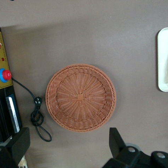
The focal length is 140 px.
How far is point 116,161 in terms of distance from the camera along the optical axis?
8.5 cm

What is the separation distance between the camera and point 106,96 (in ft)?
1.94

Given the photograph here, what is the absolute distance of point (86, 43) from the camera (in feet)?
1.89

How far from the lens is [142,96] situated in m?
0.61

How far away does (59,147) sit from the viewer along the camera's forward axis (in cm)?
66.0

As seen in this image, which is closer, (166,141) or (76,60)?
(76,60)

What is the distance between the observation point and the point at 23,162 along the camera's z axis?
641 millimetres

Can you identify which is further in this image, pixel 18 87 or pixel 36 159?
pixel 36 159

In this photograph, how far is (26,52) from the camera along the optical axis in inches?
23.08

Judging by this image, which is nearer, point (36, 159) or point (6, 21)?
point (6, 21)

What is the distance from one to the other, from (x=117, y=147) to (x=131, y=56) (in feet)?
1.73

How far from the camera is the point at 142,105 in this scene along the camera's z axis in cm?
61.7

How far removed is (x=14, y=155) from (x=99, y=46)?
529 millimetres

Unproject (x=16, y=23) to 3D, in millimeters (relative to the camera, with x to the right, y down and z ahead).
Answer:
(-284, -256, 568)

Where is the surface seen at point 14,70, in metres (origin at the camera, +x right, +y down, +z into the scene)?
(-0.313, -0.060, 0.600)

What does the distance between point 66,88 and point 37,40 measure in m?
0.23

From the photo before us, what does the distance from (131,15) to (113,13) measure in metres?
0.08
